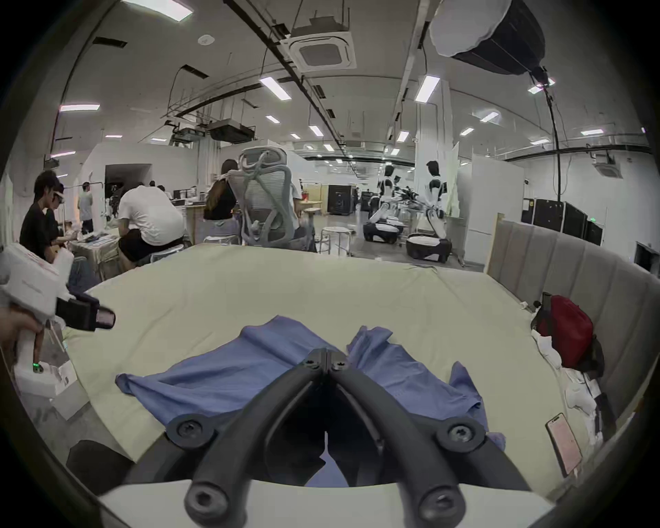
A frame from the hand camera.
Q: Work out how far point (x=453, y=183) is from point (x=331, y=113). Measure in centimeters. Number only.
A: 611.8
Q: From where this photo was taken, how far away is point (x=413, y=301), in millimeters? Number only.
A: 642
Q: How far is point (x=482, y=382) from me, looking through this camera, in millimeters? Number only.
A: 290
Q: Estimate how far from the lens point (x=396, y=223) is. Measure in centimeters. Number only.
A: 398.5
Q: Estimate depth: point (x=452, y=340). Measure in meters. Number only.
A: 0.438
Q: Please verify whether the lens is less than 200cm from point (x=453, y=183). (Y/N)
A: N.
